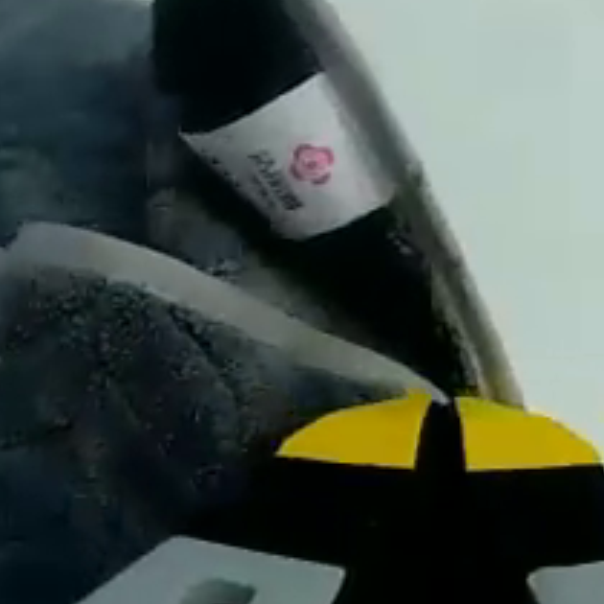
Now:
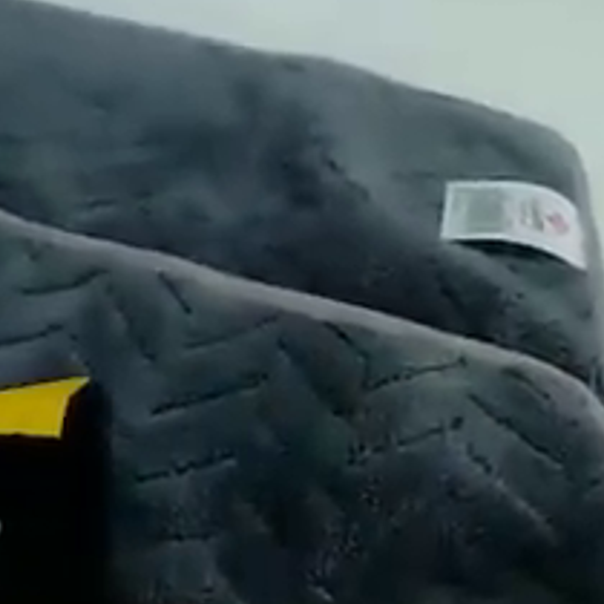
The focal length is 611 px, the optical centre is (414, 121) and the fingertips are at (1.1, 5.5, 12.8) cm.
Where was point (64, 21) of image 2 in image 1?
[81, 1]
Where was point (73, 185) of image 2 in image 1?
[40, 185]
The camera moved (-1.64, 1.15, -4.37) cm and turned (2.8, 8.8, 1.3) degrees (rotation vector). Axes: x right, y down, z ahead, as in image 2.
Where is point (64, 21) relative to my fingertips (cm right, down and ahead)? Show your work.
Same point in image 1: (81, 1)
Lens distortion: noticeable, but triangulation still works here
Corrected for the turn = (81, 1) rotated by (-2.8, -8.8, -1.3) degrees = (-52, 30)
Parallax in x = -52 - 64 = -116 px
Pixels from centre = -52 - 414 = -466 px
Depth = (focal length * move right - pixels from centre * move ahead) / parallax = (611 * (-1.64) - (-466) * (-4.37)) / (-116) = (-1002.04 - 2036.42) / (-116) = -3038.46 / (-116) = 26.2 cm
Right of the camera ~ -17.2 cm
Down from the camera ~ -4.9 cm
From the fingertips = (right, down, depth) - fingertips = (-17.2, -4.9, 26.2) - (1.1, 5.5, 12.8) = (-18.3, -10.4, 13.4) cm
Between the fingers? no
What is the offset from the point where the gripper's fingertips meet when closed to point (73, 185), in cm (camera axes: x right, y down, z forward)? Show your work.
Same point in image 1: (40, 185)
Lens distortion: noticeable, but triangulation still works here
Corrected for the turn = (40, 185) rotated by (-2.8, -8.8, -1.3) degrees = (-105, 236)
Parallax in x = -105 - 73 = -178 px
Pixels from centre = -105 - 414 = -519 px
Depth = (focal length * move right - pixels from centre * move ahead) / parallax = (611 * (-1.64) - (-519) * (-4.37)) / (-178) = (-1002.04 - 2268.03) / (-178) = -3270.07 / (-178) = 18.4 cm
Right of the camera ~ -11.6 cm
Down from the camera ~ 2.2 cm
From the fingertips = (right, down, depth) - fingertips = (-11.6, 2.2, 18.4) - (1.1, 5.5, 12.8) = (-12.7, -3.3, 5.6) cm
Between the fingers? no
